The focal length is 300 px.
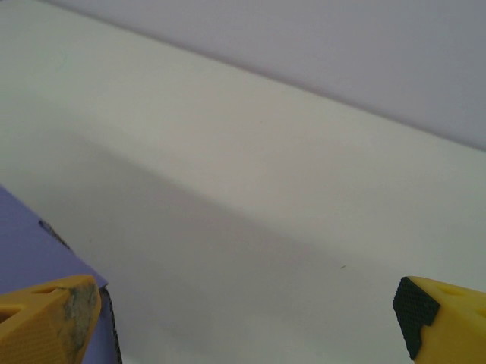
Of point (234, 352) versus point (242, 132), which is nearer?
point (234, 352)

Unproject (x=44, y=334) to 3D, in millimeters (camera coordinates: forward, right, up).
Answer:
(72, -49, -37)

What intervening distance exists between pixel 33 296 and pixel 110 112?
38.5cm

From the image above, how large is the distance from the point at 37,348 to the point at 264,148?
34.5 centimetres

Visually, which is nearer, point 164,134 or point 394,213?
point 394,213

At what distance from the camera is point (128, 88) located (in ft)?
1.47

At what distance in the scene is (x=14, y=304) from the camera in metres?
0.07

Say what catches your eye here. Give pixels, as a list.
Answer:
- purple card [31,243]

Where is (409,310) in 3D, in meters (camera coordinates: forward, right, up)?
(0.086, 0.049, -0.038)

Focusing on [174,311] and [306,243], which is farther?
[306,243]

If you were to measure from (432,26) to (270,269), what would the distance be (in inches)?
13.82

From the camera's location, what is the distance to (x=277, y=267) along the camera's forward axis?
0.30 m

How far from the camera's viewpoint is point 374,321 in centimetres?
27.3

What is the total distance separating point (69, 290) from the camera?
8.1 cm

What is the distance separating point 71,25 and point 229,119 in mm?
386

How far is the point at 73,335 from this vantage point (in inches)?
3.26

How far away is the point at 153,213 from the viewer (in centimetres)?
32.3

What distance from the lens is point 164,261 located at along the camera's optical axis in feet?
0.95
